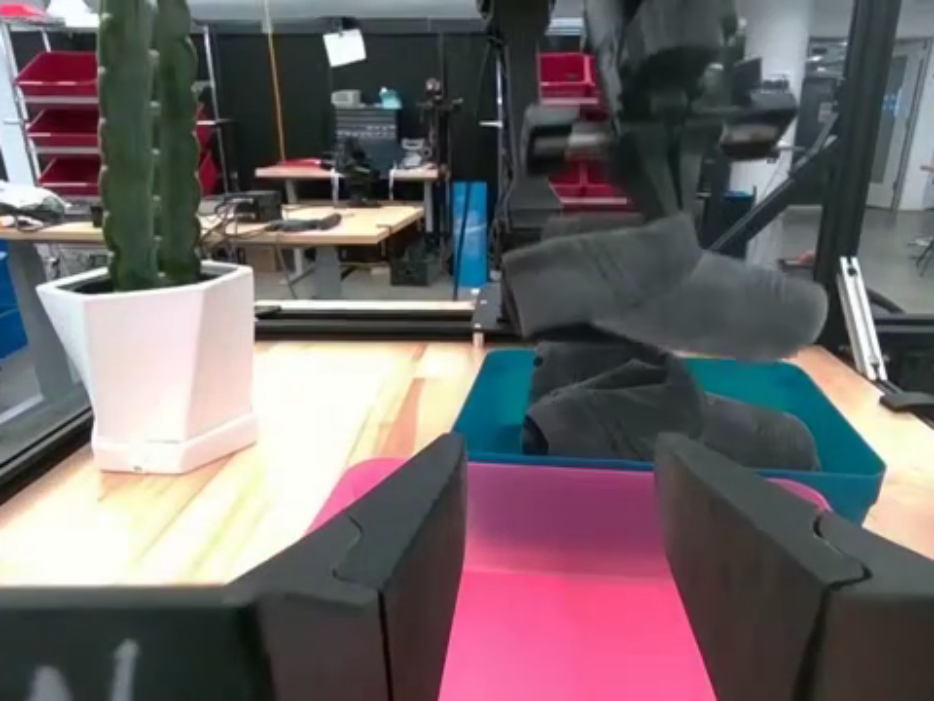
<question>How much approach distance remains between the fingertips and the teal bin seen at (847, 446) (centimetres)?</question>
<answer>Approx. 25.1 cm.</answer>
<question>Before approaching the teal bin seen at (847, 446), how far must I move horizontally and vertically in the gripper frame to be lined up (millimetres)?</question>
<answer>Right 200 mm, down 129 mm.</answer>
